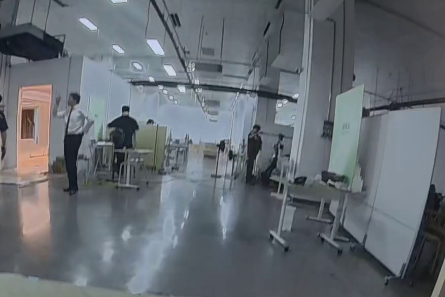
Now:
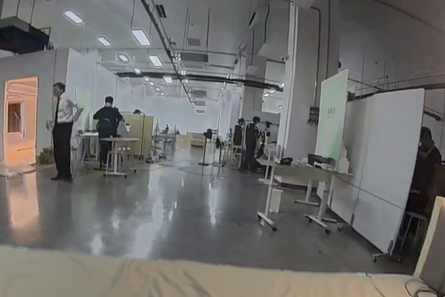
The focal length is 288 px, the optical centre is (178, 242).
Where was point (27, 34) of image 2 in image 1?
[42, 41]
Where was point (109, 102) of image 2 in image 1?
[126, 111]
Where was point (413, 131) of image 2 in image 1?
[429, 150]
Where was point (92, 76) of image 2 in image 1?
[105, 85]
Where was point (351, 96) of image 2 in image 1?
[366, 111]
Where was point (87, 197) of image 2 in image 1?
[98, 210]
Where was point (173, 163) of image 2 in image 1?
[186, 175]
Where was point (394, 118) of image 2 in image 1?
[409, 136]
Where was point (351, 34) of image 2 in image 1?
[366, 45]
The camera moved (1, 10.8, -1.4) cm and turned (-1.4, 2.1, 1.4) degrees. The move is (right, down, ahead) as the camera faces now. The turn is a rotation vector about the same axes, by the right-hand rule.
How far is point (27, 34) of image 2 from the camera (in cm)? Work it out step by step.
Match in image 1: (42, 41)
Lens distortion: too large to triangulate
Estimated depth ≈ 473.8 cm
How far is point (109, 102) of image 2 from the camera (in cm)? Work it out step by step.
Match in image 1: (126, 111)
Lens distortion: too large to triangulate
Estimated depth ≈ 593.6 cm
